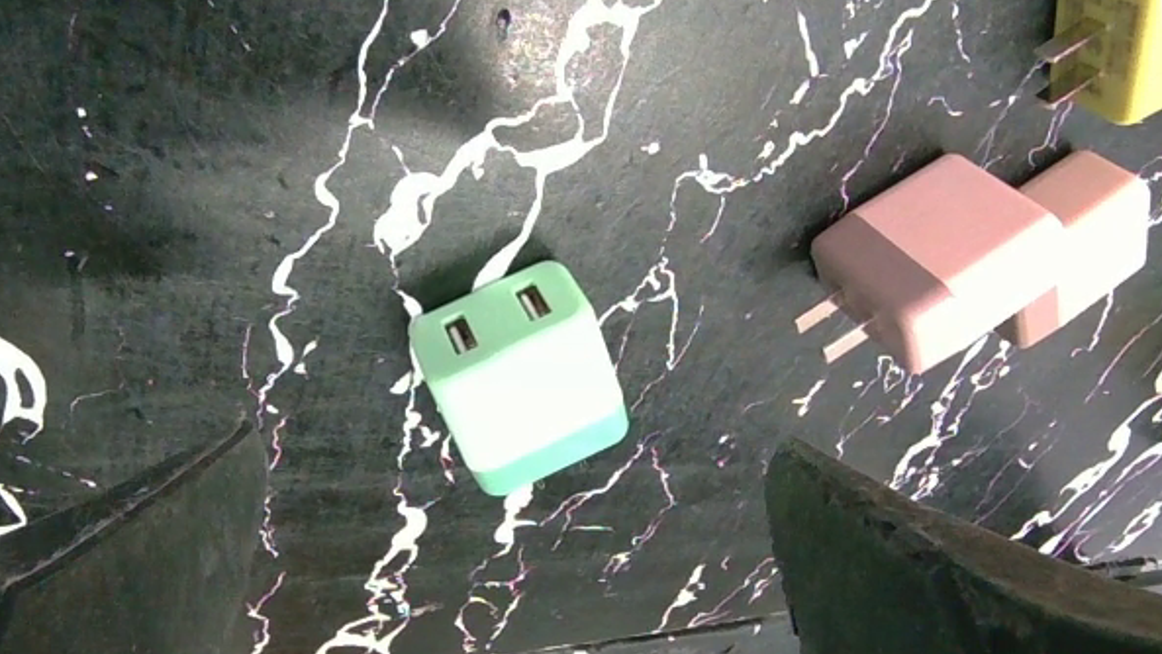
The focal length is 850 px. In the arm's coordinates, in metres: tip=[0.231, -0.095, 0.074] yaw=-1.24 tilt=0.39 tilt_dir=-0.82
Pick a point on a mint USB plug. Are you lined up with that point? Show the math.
Mint USB plug: pixel (510, 355)
Going straight down, the gripper lands at: (420, 254)
Error right in the picture ~ 0.012 m
Error up in the picture ~ -0.014 m
Picture right, in the arm's axes = (cos(yaw), sin(yaw)) = (cos(-1.24), sin(-1.24)) = (0.325, -0.946)
Picture up, in the arm's axes = (-sin(yaw), cos(yaw)) = (0.946, 0.325)
Move = error right * picture right + error up * picture up = 0.012 * (0.325, -0.946) + (-0.014) * (0.946, 0.325) = (-0.009, -0.016) m
Target = tip + move = (0.231, -0.095) + (-0.009, -0.016) = (0.222, -0.111) m
Length of the move = sqrt((-0.009)**2 + (-0.016)**2) = 0.018 m
Lined up (within 0.02 m)? 0.018 < 0.02, so yes
